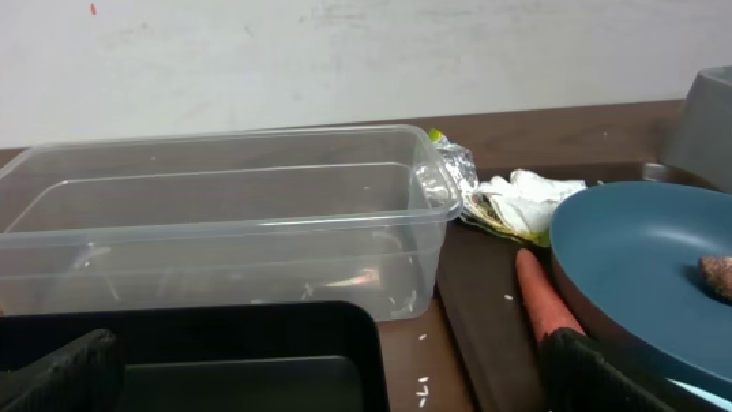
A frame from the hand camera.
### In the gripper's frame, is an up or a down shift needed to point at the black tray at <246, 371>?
Down.

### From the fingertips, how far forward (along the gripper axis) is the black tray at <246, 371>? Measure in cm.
Around 13.0 centimetres.

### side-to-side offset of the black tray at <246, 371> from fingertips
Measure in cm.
Left by 5.4 centimetres.

